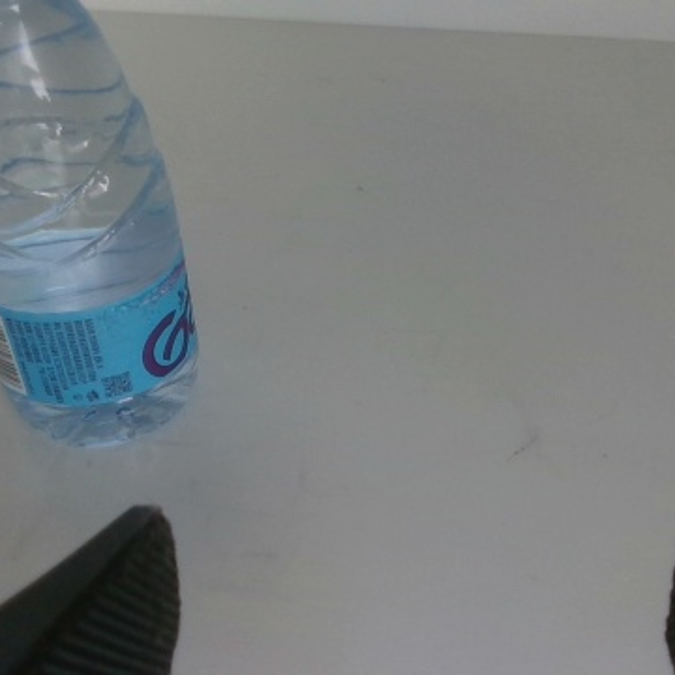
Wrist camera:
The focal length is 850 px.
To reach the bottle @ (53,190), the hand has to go left.
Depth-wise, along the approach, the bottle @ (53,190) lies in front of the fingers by 4.8 inches.
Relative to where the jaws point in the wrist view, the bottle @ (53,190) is 1.1 inches up.
